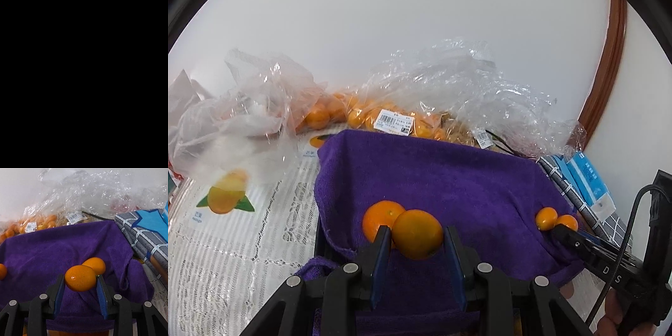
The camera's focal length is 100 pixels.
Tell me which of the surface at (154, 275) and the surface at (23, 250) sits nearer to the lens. surface at (154, 275)
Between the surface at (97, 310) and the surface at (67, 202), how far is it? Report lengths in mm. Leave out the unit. 316
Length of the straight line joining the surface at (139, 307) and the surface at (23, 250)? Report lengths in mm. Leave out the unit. 282
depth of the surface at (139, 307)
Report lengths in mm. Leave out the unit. 65
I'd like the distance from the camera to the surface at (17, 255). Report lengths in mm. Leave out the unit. 238
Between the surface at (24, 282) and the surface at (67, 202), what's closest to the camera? surface at (24, 282)
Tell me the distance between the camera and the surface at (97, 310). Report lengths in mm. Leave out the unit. 120
